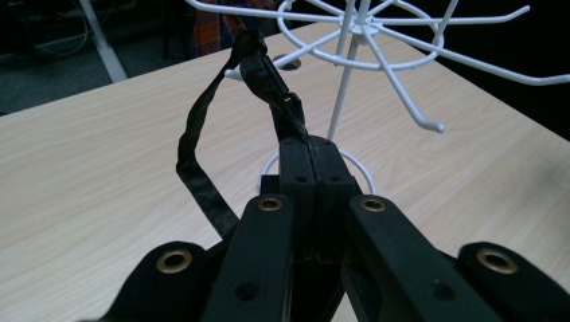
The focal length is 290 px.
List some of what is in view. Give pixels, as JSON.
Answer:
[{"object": "lower-tier spoke", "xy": [235, 74]}, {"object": "strap", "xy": [260, 63]}]

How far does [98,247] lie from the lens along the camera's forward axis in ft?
0.932

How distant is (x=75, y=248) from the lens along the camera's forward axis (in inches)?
11.09

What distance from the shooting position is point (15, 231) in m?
0.287

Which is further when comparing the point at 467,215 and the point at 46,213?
the point at 467,215

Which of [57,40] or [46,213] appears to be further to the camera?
[57,40]

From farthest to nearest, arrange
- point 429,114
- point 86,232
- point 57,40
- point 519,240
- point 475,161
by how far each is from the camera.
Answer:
point 57,40, point 429,114, point 475,161, point 519,240, point 86,232

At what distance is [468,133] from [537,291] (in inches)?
17.77

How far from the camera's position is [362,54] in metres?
0.549

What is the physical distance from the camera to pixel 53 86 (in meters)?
1.384

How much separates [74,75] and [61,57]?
198 millimetres

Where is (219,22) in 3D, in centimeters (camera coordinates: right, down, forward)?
(-26.1, -55.6, 115.9)

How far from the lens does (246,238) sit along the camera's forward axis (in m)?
0.064

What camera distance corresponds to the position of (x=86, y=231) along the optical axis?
0.293 m

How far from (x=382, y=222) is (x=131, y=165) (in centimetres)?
34.6

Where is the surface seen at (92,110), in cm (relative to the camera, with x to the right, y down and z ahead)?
(-26.5, -7.0, 39.8)

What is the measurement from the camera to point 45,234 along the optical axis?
0.288 meters

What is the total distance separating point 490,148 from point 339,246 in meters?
0.436
